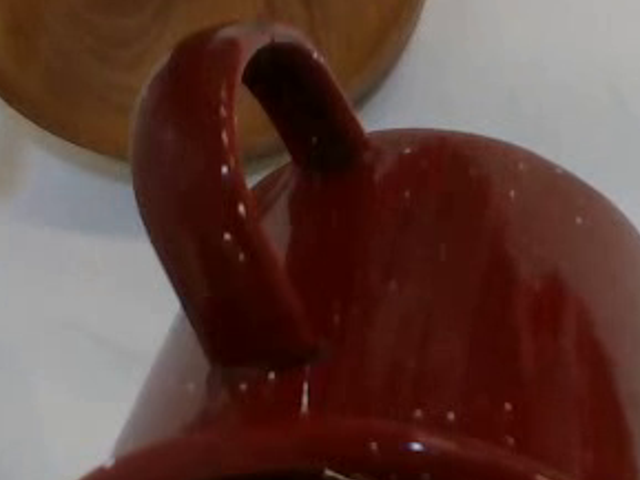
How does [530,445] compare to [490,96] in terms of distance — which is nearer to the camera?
[530,445]

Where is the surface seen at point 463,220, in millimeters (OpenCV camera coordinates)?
(18, -3, 165)

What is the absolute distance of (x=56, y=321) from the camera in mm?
388

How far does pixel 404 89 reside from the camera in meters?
0.38

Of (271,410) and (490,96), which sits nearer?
(271,410)

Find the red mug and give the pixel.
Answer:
[390, 474]

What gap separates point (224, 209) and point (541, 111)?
0.846 ft

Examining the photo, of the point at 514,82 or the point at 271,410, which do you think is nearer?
the point at 271,410

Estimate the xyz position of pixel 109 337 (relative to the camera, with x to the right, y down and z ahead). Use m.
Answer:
(-0.059, 0.028, 0.383)

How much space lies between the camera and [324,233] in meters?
0.16

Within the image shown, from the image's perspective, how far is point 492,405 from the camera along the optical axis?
13.2cm

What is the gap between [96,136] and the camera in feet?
1.25

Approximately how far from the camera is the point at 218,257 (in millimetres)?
129

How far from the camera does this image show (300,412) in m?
0.13

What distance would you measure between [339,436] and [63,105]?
0.28 meters

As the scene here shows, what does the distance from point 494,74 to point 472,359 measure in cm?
25.1

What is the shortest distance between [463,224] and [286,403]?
0.04 m

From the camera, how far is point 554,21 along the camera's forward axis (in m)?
0.38
